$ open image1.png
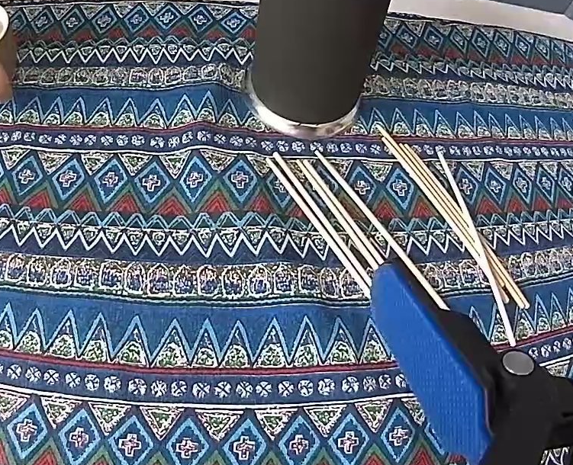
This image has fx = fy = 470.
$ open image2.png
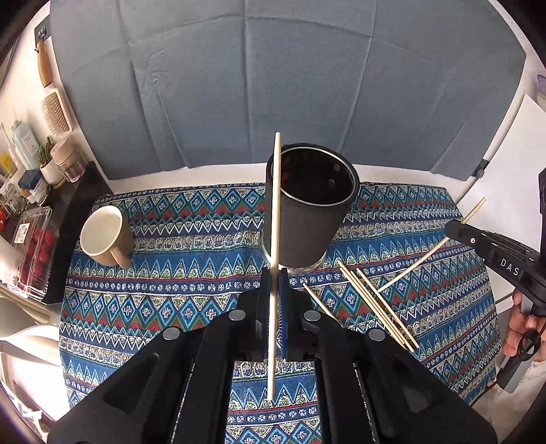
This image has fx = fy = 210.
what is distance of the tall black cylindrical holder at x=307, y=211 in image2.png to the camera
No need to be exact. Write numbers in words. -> Twenty-one centimetres
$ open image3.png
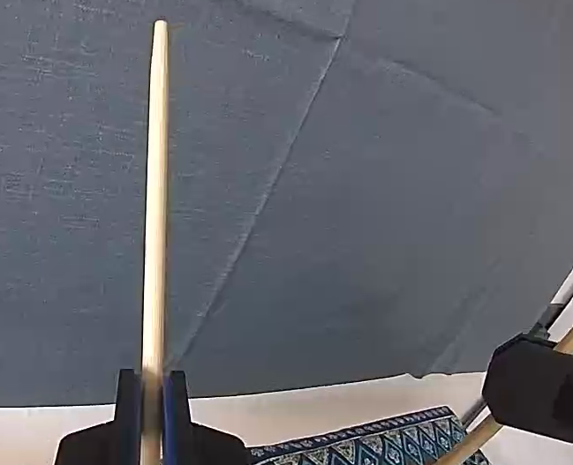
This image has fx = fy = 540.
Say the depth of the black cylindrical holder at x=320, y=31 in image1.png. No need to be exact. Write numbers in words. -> Thirty-three centimetres
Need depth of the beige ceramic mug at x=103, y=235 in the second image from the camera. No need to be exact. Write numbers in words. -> Twenty-nine centimetres
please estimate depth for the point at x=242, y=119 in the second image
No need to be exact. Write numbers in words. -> Thirty-six centimetres
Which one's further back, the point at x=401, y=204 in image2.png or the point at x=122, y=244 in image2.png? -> The point at x=401, y=204 in image2.png
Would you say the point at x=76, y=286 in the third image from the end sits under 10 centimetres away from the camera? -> No
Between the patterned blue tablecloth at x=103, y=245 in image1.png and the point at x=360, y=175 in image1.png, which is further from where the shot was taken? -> The point at x=360, y=175 in image1.png
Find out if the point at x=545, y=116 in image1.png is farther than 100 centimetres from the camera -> No
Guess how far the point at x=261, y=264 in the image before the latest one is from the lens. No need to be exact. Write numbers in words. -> Thirty-three centimetres
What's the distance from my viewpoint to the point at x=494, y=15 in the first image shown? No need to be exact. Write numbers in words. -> Fifty-eight centimetres
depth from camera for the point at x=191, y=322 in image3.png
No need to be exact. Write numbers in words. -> Thirty-seven centimetres
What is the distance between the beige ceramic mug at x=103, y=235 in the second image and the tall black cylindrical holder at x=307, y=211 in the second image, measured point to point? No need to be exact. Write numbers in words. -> Thirty-six centimetres
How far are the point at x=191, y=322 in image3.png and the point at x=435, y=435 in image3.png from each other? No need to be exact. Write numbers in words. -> Thirty-six centimetres
